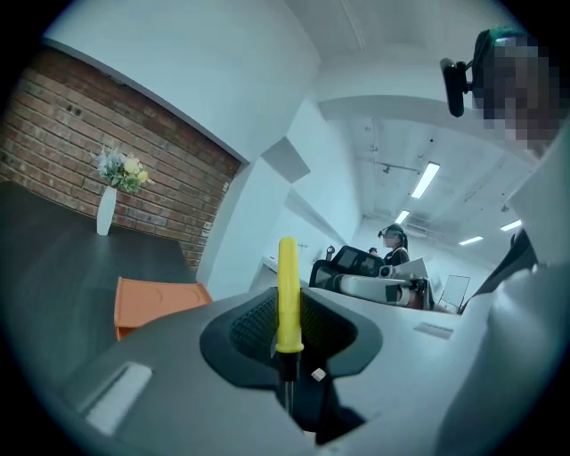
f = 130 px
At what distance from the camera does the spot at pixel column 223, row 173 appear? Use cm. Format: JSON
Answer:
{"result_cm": 65.5}
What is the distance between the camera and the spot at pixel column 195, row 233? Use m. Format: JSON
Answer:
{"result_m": 0.613}
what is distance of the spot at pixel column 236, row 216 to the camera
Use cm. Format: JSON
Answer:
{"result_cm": 66.9}
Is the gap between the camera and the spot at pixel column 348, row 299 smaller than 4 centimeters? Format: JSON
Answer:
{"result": false}
